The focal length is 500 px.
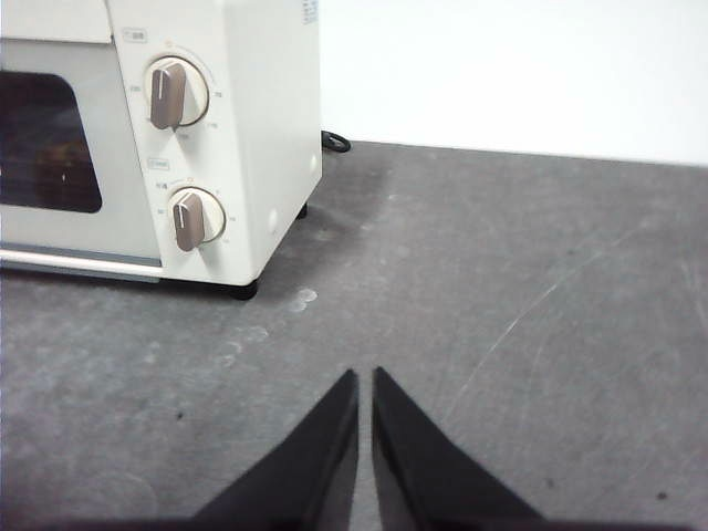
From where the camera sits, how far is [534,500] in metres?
0.238

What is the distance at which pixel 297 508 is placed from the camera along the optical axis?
6.8cm

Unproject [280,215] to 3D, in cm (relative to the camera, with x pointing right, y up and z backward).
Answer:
(-6.3, 3.8, -38.2)

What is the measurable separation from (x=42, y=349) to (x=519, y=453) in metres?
0.294

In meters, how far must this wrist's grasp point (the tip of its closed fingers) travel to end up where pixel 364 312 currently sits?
0.241

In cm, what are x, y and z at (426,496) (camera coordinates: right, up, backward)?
(0.9, -3.2, -7.0)

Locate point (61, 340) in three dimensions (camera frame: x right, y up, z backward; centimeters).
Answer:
(-19.6, -5.0, -32.7)

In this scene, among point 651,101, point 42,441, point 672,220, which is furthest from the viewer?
point 651,101

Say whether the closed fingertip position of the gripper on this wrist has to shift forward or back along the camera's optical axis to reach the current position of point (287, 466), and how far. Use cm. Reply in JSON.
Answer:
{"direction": "back", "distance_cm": 4.5}

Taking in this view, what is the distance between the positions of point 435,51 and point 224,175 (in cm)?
44.9

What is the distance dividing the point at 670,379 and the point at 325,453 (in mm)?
307

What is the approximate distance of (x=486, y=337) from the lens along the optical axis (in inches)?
13.49

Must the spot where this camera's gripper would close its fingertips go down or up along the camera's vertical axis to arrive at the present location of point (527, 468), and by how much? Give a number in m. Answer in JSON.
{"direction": "down", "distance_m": 0.074}

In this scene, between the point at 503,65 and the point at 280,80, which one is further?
the point at 503,65

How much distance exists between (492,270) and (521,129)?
1.121 ft

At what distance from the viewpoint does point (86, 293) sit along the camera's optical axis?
37.2 centimetres

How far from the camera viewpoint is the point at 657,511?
9.23 inches

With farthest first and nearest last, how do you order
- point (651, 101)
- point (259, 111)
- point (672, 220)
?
point (651, 101) > point (672, 220) > point (259, 111)

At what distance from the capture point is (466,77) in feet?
2.163

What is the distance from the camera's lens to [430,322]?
0.356 meters

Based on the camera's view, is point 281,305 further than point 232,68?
Yes

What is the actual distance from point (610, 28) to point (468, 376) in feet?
1.704

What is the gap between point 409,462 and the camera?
3.10 inches

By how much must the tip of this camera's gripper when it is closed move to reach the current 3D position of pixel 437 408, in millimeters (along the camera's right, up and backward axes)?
(42, -53, -163)

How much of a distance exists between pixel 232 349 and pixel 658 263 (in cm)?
36.7

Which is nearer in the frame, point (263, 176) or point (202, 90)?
point (202, 90)

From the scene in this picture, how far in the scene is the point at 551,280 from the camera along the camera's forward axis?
410mm
